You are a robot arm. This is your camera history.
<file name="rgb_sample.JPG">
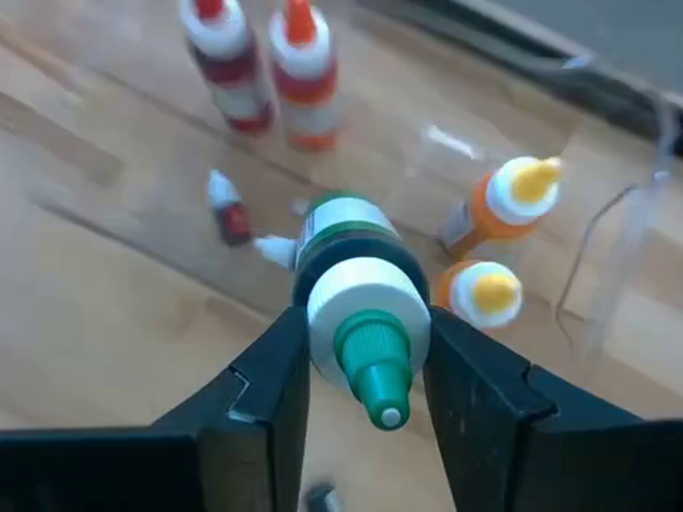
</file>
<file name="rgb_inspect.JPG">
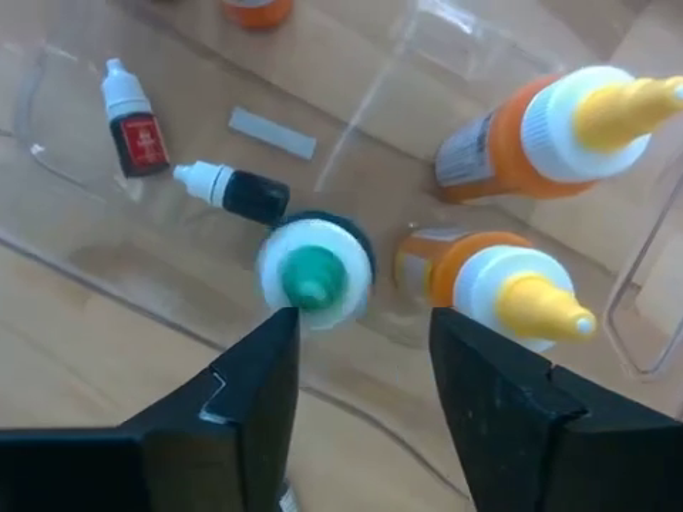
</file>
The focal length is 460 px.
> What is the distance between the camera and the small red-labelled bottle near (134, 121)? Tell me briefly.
The small red-labelled bottle near (134, 121) appears at a camera distance of 18.4 centimetres.
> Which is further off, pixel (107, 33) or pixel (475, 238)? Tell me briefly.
When pixel (107, 33) and pixel (475, 238) are compared by camera distance, the farther is pixel (107, 33).
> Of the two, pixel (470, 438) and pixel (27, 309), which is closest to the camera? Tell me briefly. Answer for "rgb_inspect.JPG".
Between pixel (470, 438) and pixel (27, 309), the one that comes first in depth is pixel (470, 438).
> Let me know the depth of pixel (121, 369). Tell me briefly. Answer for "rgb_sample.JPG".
Pixel (121, 369) is at a depth of 28.1 centimetres.
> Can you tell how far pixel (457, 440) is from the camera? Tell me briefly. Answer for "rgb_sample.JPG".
Measured from the camera, pixel (457, 440) is 8.5 centimetres away.
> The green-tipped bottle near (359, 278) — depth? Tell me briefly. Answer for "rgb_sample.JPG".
Measured from the camera, the green-tipped bottle near (359, 278) is 9.6 centimetres away.
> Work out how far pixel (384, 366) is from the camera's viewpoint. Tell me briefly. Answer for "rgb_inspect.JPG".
The camera sees pixel (384, 366) at a depth of 21.6 centimetres.
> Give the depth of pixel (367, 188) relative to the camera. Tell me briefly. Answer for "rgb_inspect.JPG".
The estimated depth of pixel (367, 188) from the camera is 21.0 centimetres.
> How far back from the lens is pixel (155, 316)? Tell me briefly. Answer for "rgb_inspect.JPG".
Relative to the camera, pixel (155, 316) sits at a depth of 20.9 centimetres.
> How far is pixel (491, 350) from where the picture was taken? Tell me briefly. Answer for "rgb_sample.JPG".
From where the picture was taken, pixel (491, 350) is about 8.2 centimetres away.
